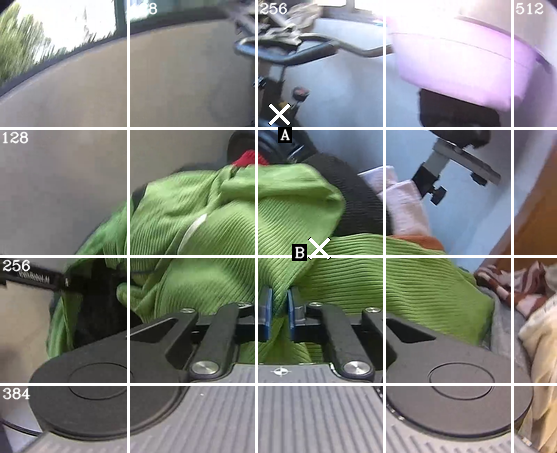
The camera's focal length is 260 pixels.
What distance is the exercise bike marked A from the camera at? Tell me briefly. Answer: Roughly 81.2 cm.
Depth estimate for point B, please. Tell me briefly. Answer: About 18.3 cm.
